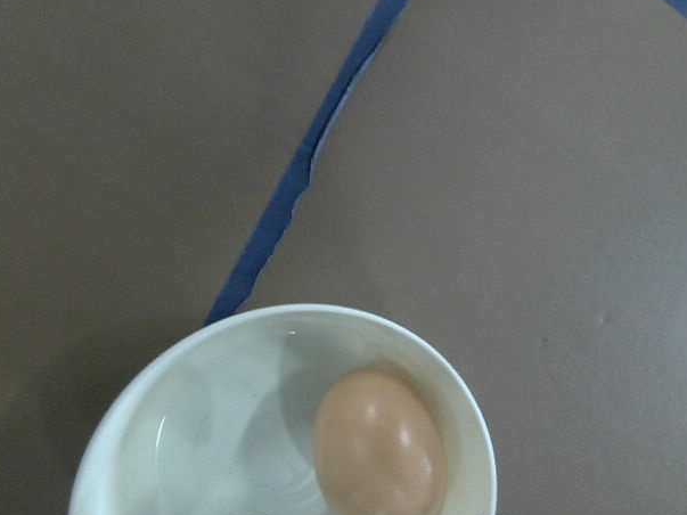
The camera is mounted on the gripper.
Q1. What depth would a depth sensor at the camera report for point (307, 341)?
A1. 7.4 inches

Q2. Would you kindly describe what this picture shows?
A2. A brown egg sits inside a white bowl on a brownish-grey surface that has a strip of blue running across it.

Q3. Looking at this photo, would you say point (188, 244) is nearer to the camera than point (559, 181)? True or false?
A3. true

Q4. So is the bowl at (202, 368) further from the camera than 4.6 inches, would you say? True or false?
A4. true

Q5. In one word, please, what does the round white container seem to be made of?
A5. Ceramic

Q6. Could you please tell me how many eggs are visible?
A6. Just one egg

